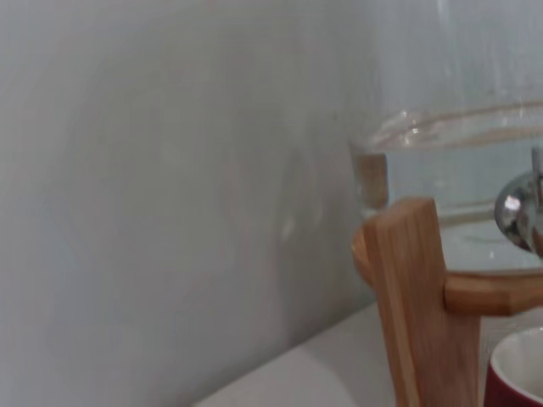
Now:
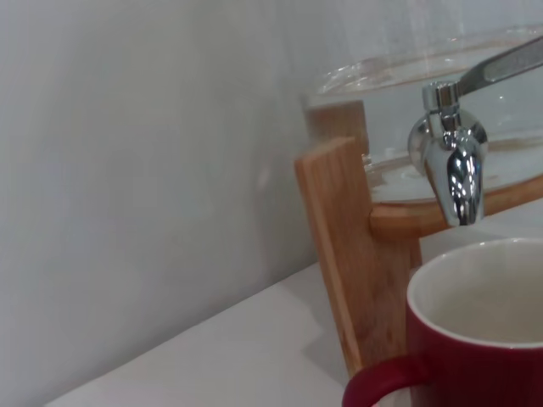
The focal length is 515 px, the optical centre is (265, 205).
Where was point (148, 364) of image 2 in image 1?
out of view
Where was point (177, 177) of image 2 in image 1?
[198, 227]
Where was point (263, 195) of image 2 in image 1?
[286, 248]
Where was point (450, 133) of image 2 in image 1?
out of view
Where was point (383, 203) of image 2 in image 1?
[456, 273]
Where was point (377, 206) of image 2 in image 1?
[451, 276]
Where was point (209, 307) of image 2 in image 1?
[223, 372]
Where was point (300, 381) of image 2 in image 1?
out of view
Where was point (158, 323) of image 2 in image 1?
[167, 391]
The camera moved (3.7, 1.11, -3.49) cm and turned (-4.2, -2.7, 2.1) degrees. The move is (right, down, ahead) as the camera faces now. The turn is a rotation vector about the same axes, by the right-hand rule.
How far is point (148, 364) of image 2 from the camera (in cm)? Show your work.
In image 1: out of view, so can't triangulate
Depth: about 37.0 cm
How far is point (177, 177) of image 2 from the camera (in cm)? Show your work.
In image 1: (198, 227)
Lens distortion: small
With the camera's turn undone = (198, 227) rotated by (4.2, 2.7, -2.1) degrees = (223, 191)
Shift in x = 223 - 177 = 46 px
Pixels from centre = 223 - 265 = -42 px
Depth = (focal length * move right - pixels from centre * move ahead) / shift = (515 * 3.7 - (-42) * (-3.49)) / 46 = (1905.5 - 146.58) / 46 = 1758.92 / 46 = 38.2 cm
